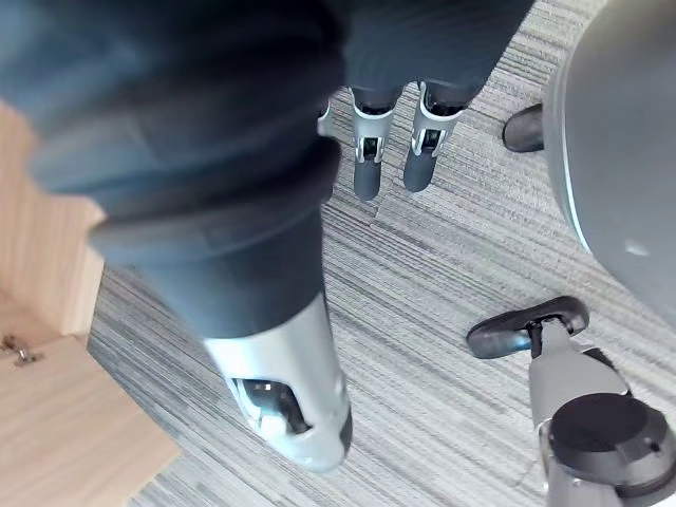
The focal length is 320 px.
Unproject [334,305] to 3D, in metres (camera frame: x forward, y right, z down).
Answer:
(0.659, 0.013, 0.084)

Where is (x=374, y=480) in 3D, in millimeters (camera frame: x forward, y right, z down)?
(697, 101, 467)

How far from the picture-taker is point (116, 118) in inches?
1.55

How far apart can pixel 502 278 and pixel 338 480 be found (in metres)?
0.567

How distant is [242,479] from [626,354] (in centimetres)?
86.2

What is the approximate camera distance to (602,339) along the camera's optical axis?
1.687 feet

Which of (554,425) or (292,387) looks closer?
(292,387)

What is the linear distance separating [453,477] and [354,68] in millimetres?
774

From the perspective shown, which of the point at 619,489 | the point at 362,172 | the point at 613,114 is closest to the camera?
the point at 613,114

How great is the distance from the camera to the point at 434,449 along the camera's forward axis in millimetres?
640

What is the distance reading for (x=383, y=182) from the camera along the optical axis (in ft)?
1.914

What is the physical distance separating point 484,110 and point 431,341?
0.404 metres

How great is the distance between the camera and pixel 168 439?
79.4 centimetres

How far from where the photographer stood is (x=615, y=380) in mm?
321

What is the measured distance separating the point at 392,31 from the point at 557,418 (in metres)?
0.352

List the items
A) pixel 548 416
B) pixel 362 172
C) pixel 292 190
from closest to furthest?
1. pixel 292 190
2. pixel 362 172
3. pixel 548 416

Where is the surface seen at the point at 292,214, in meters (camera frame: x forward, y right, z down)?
(0.052, -0.006, -0.008)

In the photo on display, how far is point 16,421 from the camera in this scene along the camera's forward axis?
2.098 ft

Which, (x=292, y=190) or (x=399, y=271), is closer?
(x=292, y=190)

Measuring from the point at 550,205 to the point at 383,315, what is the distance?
1.084ft

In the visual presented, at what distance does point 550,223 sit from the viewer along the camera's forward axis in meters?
0.510

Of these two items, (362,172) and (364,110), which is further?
(362,172)

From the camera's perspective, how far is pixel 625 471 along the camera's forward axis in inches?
9.17
